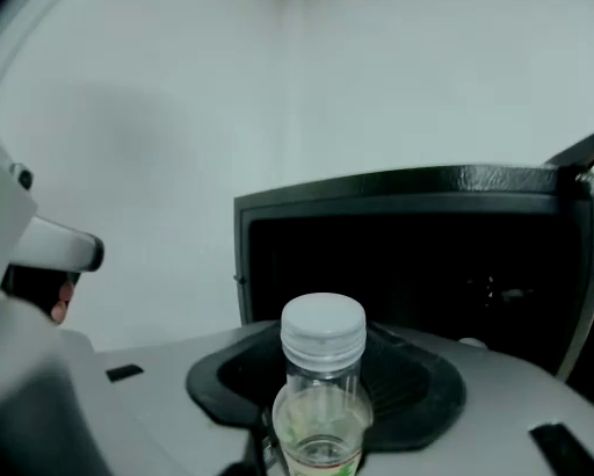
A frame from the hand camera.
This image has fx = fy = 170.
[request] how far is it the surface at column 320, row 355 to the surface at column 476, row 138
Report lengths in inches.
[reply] approx. 20.9 in
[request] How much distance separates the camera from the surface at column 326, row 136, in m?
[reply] approx. 0.511 m
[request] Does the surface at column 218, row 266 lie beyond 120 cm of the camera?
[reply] no
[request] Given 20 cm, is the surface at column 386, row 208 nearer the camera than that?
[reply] yes
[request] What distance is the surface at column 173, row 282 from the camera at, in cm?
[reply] approx. 45.7 cm
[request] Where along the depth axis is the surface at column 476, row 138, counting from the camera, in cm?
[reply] approx. 25.1 cm
